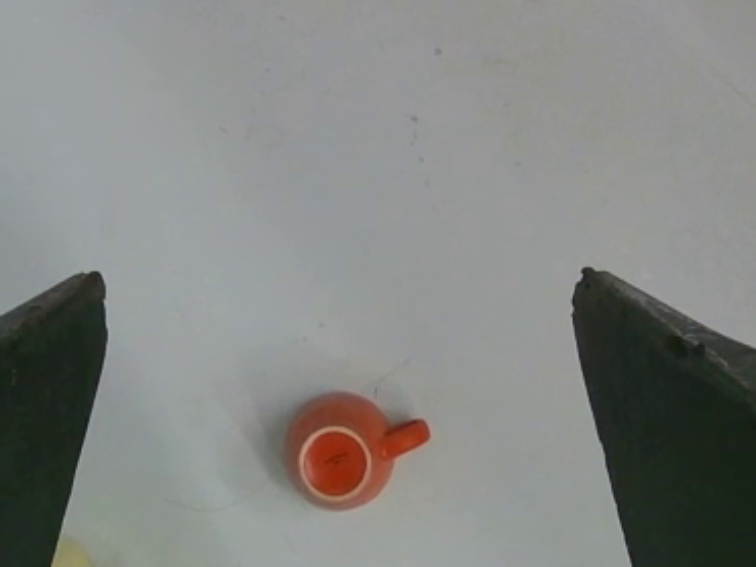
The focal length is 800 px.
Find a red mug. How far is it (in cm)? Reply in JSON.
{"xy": [339, 449], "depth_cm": 41.5}
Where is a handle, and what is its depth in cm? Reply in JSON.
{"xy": [408, 435], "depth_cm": 44.1}
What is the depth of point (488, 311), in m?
0.475
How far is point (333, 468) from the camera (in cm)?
41.3
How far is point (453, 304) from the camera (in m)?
0.477
